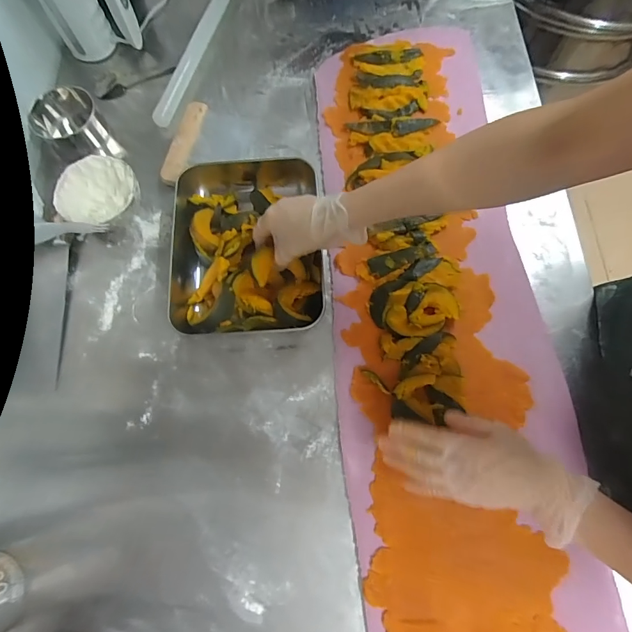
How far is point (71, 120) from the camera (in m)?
0.572
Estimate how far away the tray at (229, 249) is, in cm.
53.2
